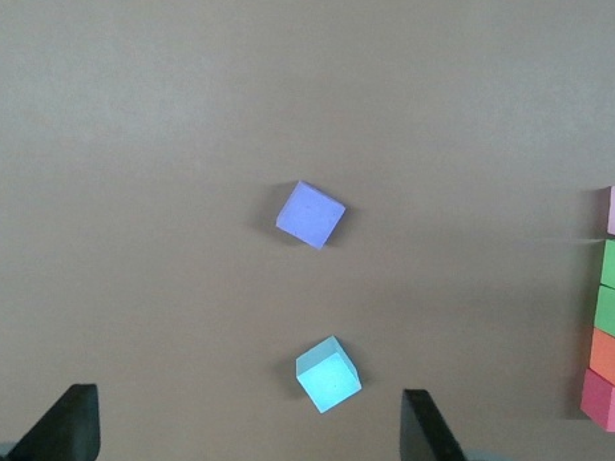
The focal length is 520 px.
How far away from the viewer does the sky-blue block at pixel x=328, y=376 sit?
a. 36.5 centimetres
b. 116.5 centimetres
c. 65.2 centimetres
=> c
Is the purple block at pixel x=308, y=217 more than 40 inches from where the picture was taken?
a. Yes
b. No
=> b
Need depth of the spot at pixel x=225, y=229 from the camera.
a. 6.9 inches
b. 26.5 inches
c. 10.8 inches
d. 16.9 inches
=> b
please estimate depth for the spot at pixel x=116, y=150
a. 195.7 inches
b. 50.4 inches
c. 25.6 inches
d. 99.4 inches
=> c
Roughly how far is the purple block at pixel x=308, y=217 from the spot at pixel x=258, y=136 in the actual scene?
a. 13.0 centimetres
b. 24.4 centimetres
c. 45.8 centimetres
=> a
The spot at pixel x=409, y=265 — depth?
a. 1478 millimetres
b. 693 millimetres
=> b
